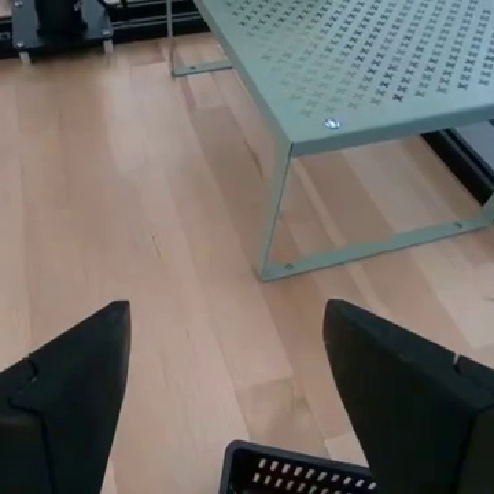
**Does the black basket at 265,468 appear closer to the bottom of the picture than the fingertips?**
Yep.

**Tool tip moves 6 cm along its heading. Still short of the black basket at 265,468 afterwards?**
Yep.

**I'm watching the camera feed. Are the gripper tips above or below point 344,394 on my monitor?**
Above.

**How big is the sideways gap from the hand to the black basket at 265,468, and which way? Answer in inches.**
Right 1.3 in.

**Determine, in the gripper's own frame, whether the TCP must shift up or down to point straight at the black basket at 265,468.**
Down.

